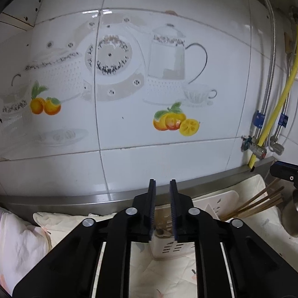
pixel (x=91, y=78) distance from lens:
188 millimetres
the holder at (x=168, y=245) depth (from camera):
207 millimetres
viewer distance to pixel (x=181, y=58):
203 millimetres
pixel (x=246, y=163) camera distance:
402 millimetres
camera-to-pixel (x=44, y=124) distance:
197 millimetres
